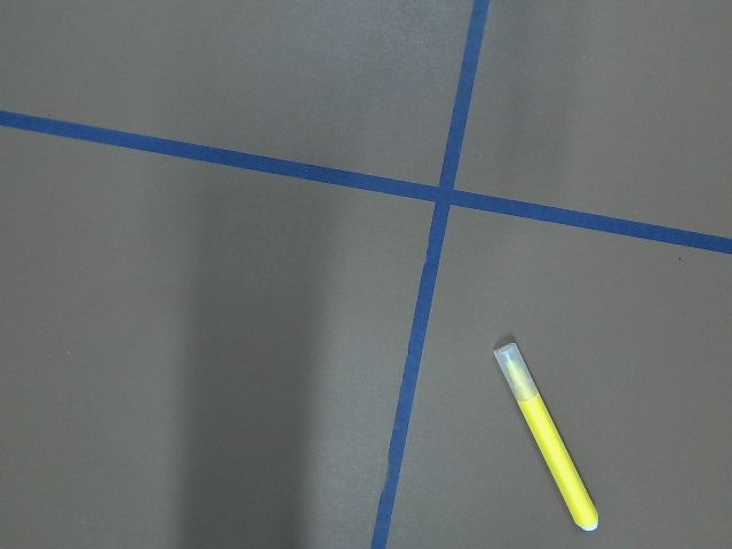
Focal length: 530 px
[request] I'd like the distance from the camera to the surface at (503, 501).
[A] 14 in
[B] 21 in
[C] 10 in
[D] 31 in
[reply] [A] 14 in
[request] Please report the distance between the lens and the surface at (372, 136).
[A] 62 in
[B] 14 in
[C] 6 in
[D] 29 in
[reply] [B] 14 in
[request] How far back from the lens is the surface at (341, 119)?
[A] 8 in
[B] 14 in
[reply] [B] 14 in
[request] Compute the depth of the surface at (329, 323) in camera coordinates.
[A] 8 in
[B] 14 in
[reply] [B] 14 in
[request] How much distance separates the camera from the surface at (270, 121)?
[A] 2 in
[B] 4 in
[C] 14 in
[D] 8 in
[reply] [C] 14 in
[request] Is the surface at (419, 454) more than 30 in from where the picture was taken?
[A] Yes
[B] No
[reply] [B] No
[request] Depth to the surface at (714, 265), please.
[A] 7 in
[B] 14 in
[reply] [B] 14 in
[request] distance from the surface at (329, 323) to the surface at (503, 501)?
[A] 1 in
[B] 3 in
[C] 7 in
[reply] [C] 7 in
